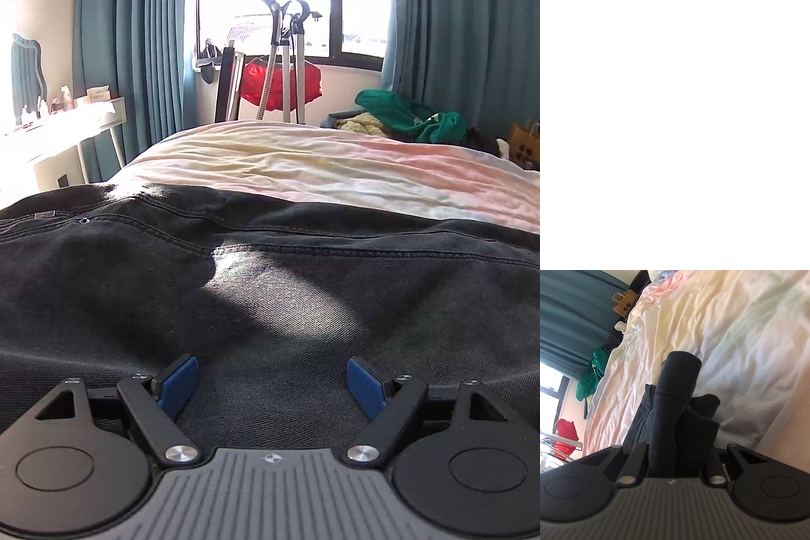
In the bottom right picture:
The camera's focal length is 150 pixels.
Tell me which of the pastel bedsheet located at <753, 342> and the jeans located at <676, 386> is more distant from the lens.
pastel bedsheet
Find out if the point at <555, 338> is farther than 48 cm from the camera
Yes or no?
Yes
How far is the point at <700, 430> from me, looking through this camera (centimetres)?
6.9
